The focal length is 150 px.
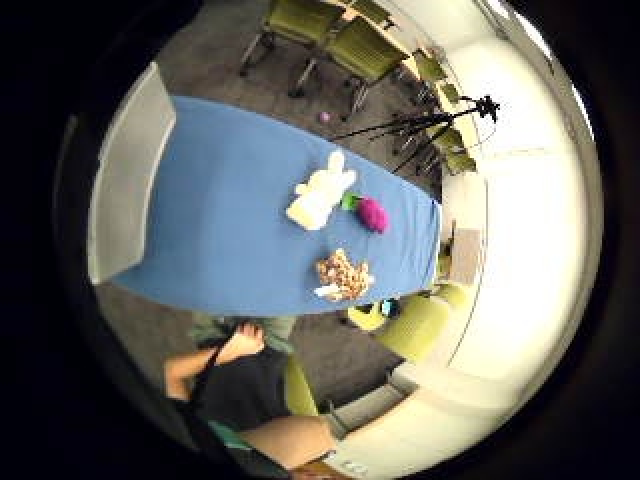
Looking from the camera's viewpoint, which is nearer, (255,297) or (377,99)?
(255,297)

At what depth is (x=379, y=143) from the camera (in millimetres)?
1445

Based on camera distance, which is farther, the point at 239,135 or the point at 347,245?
the point at 347,245

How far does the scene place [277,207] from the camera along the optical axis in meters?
0.302

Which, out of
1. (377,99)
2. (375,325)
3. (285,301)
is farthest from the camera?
(377,99)

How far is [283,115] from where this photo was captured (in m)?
0.946

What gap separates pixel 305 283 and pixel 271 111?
121.7 cm

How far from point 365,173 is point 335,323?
154.6 centimetres

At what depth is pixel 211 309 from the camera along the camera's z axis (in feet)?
0.810

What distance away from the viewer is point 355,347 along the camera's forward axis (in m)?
1.594

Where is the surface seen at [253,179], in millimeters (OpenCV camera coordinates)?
(-141, -103, 271)

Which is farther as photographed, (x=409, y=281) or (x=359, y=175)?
(x=409, y=281)

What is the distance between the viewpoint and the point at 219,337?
1.203 ft

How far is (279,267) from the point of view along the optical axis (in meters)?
0.320

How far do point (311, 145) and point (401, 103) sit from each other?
8.034 ft

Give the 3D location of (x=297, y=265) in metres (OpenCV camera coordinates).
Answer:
(-0.064, 0.079, 0.341)

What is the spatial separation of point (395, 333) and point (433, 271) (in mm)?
616

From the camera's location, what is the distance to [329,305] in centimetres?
39.9

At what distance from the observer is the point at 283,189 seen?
0.304 meters

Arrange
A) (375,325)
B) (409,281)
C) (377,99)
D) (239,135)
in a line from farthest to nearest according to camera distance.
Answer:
(377,99) → (375,325) → (409,281) → (239,135)

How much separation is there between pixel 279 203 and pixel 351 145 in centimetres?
127.4

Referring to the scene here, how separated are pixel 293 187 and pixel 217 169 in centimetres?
15.8

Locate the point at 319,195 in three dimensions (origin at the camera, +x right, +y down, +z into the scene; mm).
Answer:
(-12, -73, 299)
